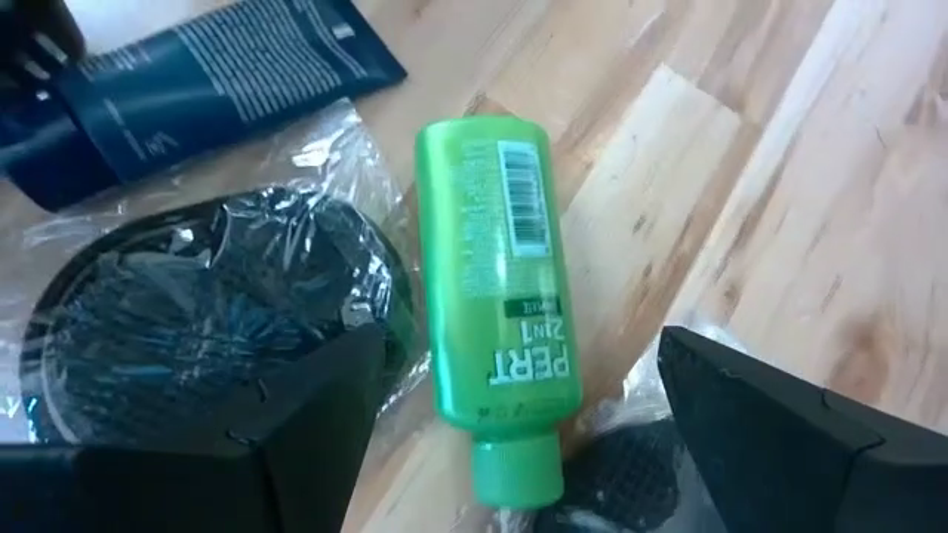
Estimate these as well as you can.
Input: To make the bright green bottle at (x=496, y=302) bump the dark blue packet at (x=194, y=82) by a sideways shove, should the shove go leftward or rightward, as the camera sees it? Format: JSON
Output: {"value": "leftward"}
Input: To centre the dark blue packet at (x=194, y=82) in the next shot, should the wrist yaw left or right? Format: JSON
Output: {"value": "left"}
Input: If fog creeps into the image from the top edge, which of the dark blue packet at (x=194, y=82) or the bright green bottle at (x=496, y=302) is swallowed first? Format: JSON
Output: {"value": "the dark blue packet"}
